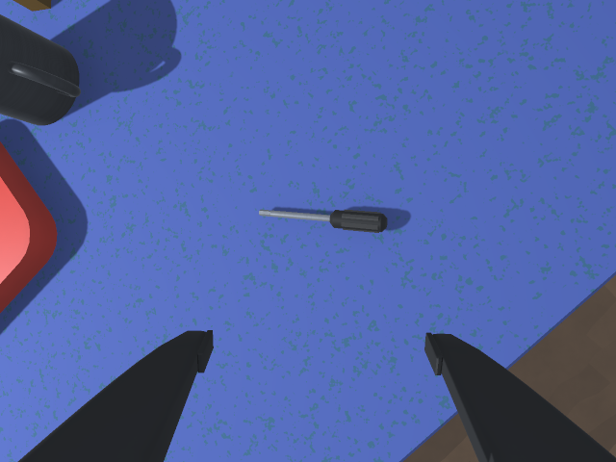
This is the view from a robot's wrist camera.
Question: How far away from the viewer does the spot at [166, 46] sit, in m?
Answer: 0.43 m

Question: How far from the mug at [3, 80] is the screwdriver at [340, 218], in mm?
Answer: 291 mm

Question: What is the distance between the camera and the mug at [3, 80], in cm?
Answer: 40 cm

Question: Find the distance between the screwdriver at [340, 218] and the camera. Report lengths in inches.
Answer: 14 in

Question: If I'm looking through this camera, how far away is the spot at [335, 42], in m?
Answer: 0.38 m

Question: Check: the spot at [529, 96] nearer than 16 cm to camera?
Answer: no

